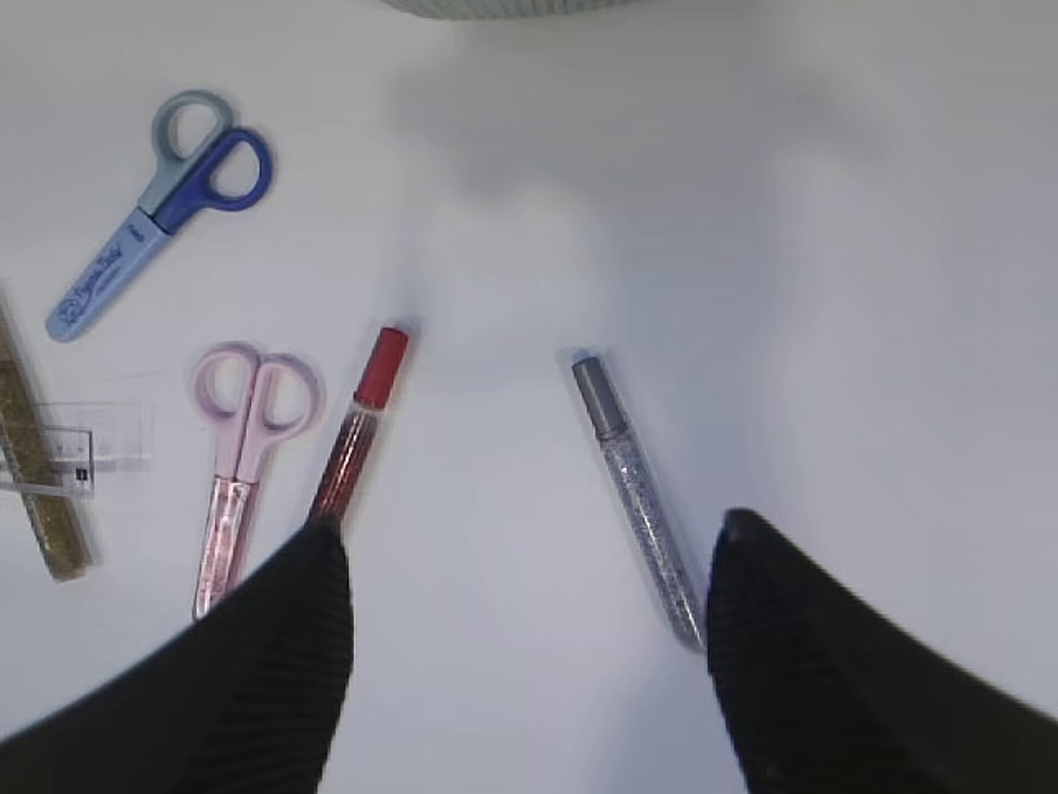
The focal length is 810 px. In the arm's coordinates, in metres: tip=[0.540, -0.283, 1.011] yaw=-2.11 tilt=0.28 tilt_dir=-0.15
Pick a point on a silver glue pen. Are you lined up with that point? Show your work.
Silver glue pen: pixel (619, 445)
Spot straight below the gripper: (571, 340)
Offset right in the picture ≈ 0.019 m
Offset up in the picture ≈ -0.040 m
Picture right, in the arm's axes = (cos(yaw), sin(yaw)) = (cos(-2.11), sin(-2.11)) = (-0.513, -0.858)
Picture up, in the arm's axes = (-sin(yaw), cos(yaw)) = (0.858, -0.513)
Move = offset right × picture right + offset up × picture up = 0.019 × (-0.513, -0.858) + (-0.040) × (0.858, -0.513) = (-0.044, 0.004) m
Target = tip + move = (0.540, -0.283) + (-0.044, 0.004) = (0.496, -0.279) m
Distance to move = √((-0.044)² + 0.004²) = 0.044 m
Lined up (within 0.02 m)? 0.044 ≥ 0.02, so no
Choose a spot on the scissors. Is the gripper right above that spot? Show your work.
Scissors: pixel (182, 189)
Spot straight below the gripper: (571, 340)
Offset right in the picture ≈ -0.160 m
Offset up in the picture ≈ 0.061 m
Picture right, in the arm's axes = (cos(yaw), sin(yaw)) = (cos(-2.11), sin(-2.11)) = (-0.513, -0.858)
Picture up, in the arm's axes = (-sin(yaw), cos(yaw)) = (0.858, -0.513)
Move = offset right × picture right + offset up × picture up = -0.160 × (-0.513, -0.858) + 0.061 × (0.858, -0.513) = (0.134, 0.106) m
Target = tip + move = (0.540, -0.283) + (0.134, 0.106) = (0.674, -0.177) m
Distance to move = √(0.134² + 0.106²) = 0.171 m
Lined up (within 0.02 m)? 0.171 ≥ 0.02, so no
